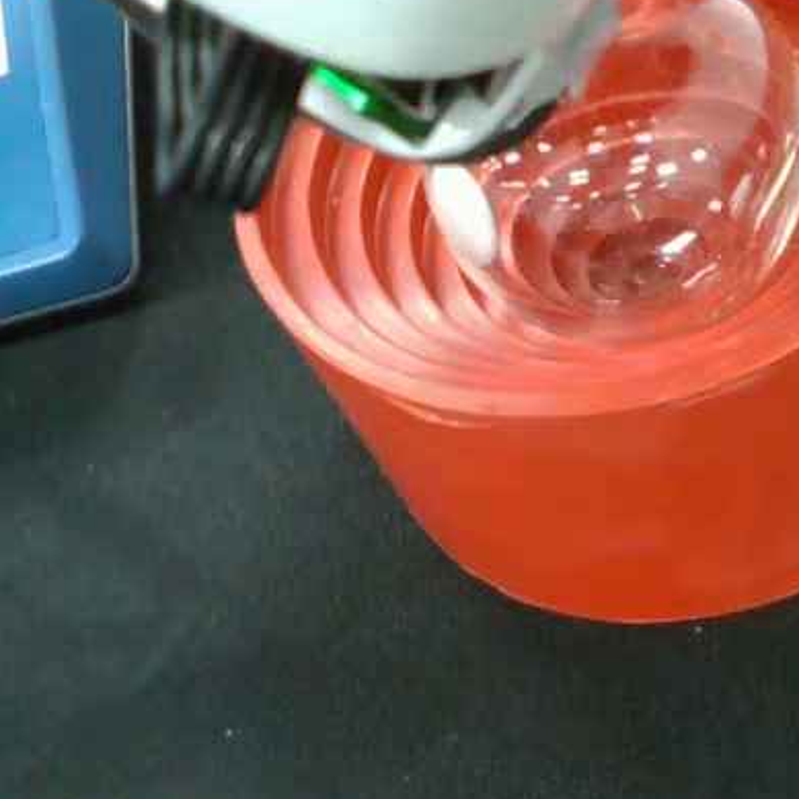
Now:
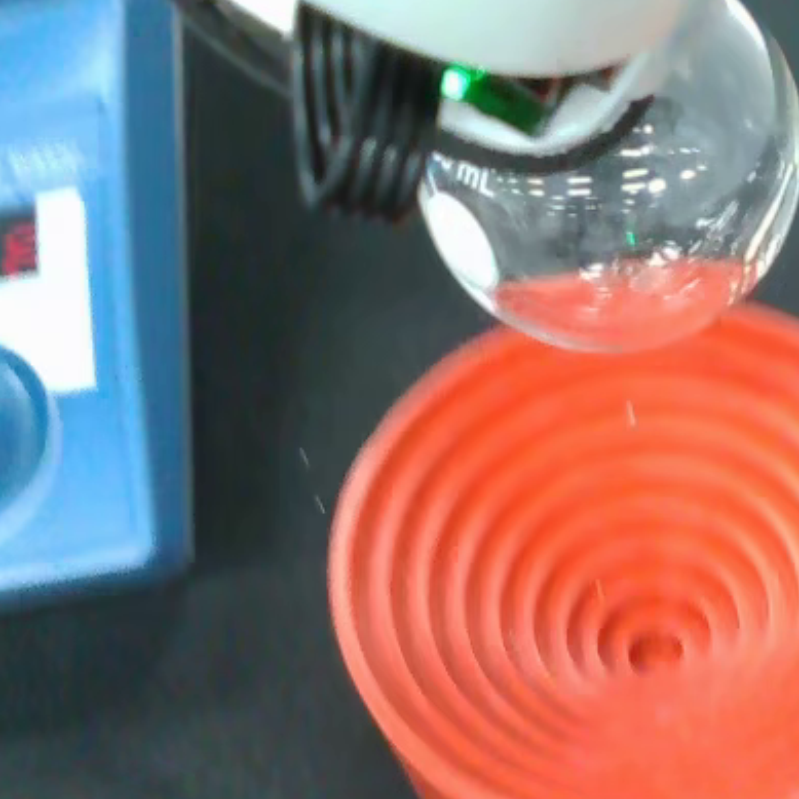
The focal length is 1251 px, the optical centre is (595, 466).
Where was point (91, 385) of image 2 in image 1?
[4, 72]
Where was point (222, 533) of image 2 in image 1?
[180, 254]
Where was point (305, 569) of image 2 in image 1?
hidden
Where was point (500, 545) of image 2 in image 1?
hidden
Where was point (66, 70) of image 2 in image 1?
out of view
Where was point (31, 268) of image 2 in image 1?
out of view
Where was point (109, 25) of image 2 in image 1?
out of view
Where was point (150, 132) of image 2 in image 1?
out of view
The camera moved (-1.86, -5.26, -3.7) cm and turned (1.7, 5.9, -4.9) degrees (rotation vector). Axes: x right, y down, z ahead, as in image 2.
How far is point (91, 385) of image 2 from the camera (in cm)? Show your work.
Same point in image 1: (4, 72)
Lens distortion: small
Corrected for the turn = (4, 72) rotated by (-1.7, -5.9, 4.9) degrees = (-118, 35)
Parallax in y = 35 - 385 = -350 px
Pixels from centre = 35 - 466 = -431 px
Depth = (focal length * move down - pixels from centre * move ahead) / parallax = (1251 * (-5.26) - (-431) * (-3.7)) / (-350) = (-6580.26 - 1594.7) / (-350) = -8174.96 / (-350) = 23.4 cm
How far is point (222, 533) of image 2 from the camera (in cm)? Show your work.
Same point in image 1: (180, 254)
Lens distortion: small
Corrected for the turn = (180, 254) rotated by (-1.7, -5.9, 4.9) degrees = (53, 243)
Parallax in y = 243 - 533 = -290 px
Pixels from centre = 243 - 466 = -223 px
Depth = (focal length * move down - pixels from centre * move ahead) / parallax = (1251 * (-5.26) - (-223) * (-3.7)) / (-290) = (-6580.26 - 825.1) / (-290) = -7405.36 / (-290) = 25.5 cm
